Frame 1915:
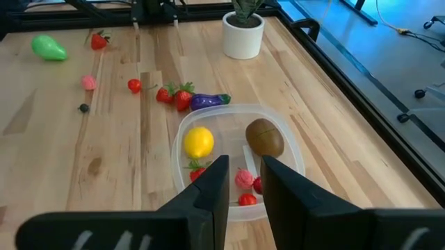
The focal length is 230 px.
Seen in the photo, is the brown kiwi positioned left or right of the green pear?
Right
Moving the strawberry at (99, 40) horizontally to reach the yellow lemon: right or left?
Right
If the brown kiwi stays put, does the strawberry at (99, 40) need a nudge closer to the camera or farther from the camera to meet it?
Closer
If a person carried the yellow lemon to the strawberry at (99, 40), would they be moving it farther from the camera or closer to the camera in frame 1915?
Farther
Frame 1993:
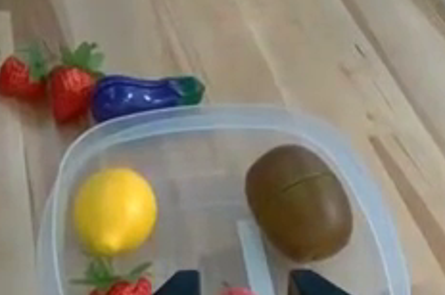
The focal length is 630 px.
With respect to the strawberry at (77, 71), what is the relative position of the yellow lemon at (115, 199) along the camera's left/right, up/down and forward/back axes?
Right 3.4 centimetres, down 8.1 centimetres and back 7.3 centimetres
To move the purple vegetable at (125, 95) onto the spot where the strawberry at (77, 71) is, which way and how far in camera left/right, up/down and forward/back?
Left 3.2 centimetres, up 1.6 centimetres and forward 0.7 centimetres
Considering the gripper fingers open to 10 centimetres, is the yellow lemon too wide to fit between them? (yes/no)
No
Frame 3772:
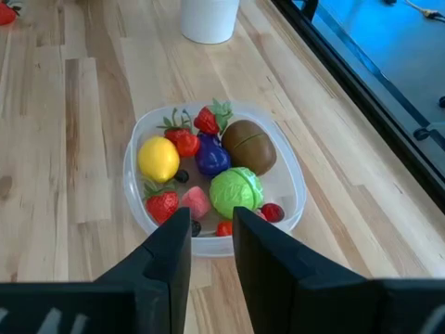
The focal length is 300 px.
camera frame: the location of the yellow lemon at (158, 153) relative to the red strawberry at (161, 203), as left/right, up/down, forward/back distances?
Left 0.5 centimetres, up 4.9 centimetres and forward 1.6 centimetres
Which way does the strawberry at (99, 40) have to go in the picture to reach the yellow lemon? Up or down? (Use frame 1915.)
Down
